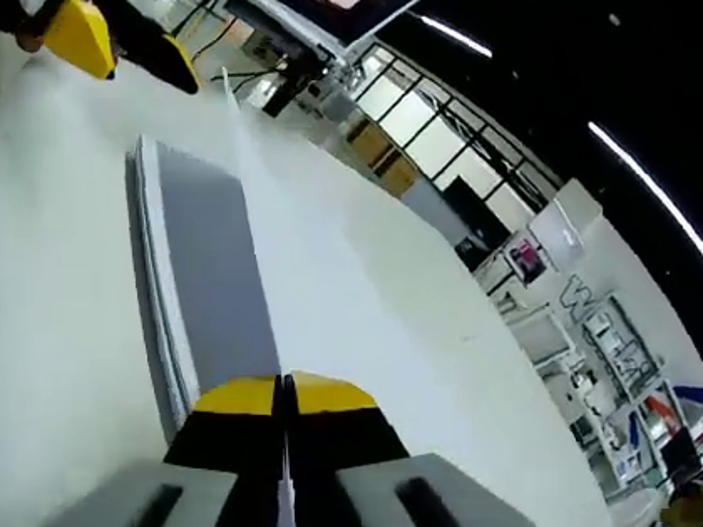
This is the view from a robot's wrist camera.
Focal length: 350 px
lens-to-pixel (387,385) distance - 25 centimeters
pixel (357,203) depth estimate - 58 centimeters
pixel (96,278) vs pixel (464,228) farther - pixel (464,228)
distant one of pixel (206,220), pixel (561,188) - pixel (561,188)
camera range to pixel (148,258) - 14 centimeters
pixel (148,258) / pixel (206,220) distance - 6 centimeters
